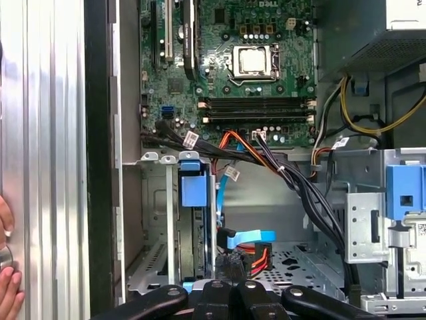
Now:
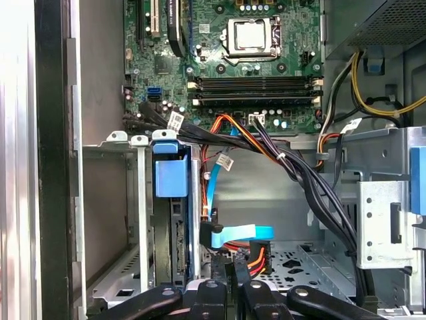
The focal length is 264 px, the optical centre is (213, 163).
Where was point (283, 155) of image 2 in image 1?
[283, 167]
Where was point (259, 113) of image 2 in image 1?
[261, 129]
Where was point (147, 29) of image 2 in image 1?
[161, 53]
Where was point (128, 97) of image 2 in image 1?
[144, 115]
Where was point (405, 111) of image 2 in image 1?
[385, 129]
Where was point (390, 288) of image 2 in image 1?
[371, 278]
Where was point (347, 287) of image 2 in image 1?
[338, 280]
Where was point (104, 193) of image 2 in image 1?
[127, 201]
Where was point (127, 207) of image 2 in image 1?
[142, 212]
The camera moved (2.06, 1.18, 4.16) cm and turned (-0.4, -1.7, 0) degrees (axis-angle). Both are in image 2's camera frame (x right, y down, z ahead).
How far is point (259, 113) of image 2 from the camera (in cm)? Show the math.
In image 1: (261, 129)
Lens distortion: small
Corrected for the turn = (261, 129) rotated by (0.4, 1.7, 0) degrees = (269, 127)
Disparity in y = 127 − 113 = 14 px
Pixels from centre = 127 − 163 = -36 px
Depth = (focal length × move down − pixels from centre × move ahead) / disparity = (264 × 1.18 − (-36) × 4.16) / 14 = (311.52 − (-149.76)) / 14 = 461.28 / 14 = 32.9 cm
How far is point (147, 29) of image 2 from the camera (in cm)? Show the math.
In image 1: (161, 53)
Lens distortion: small
Corrected for the turn = (161, 53) rotated by (0.4, 1.7, 0) degrees = (169, 51)
Disparity in x = 169 − 147 = 22 px
Pixels from centre = 169 − 213 = -44 px
Depth = (focal length × move right − pixels from centre × move ahead) / disparity = (264 × 2.06 − (-44) × 4.16) / 22 = (543.84 − (-183.04)) / 22 = 726.88 / 22 = 33.0 cm
